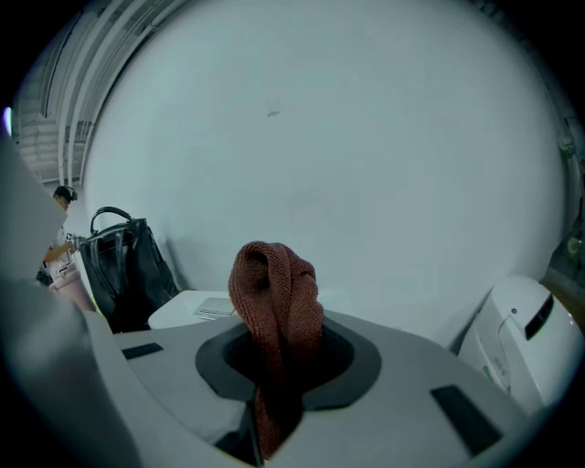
Query: Is the cloth seen at (275, 312) further away from the camera than the surface at (253, 186)?
Result: nope
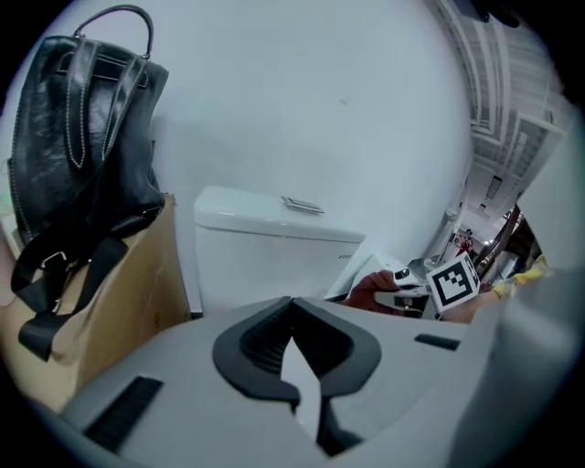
Query: Is the surface at (298, 107) further away from the camera than the surface at (365, 214)?
Result: nope
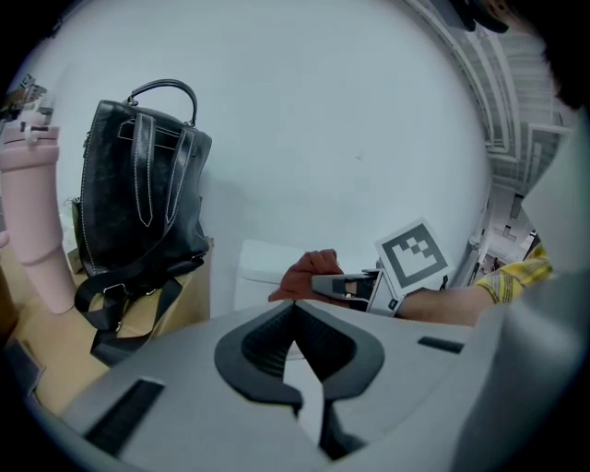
Query: Is the cistern seen at (263, 267) further away from the camera than the surface at (311, 173)?
Result: nope
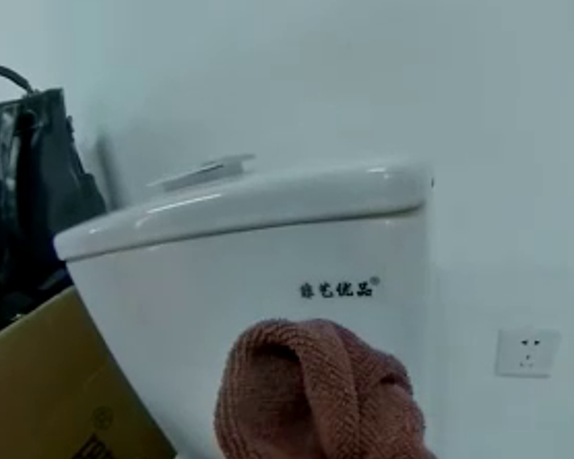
Query: Is the wall socket seen at (529, 354) further away from the camera than the reddish-brown cloth seen at (327, 416)?
Result: yep
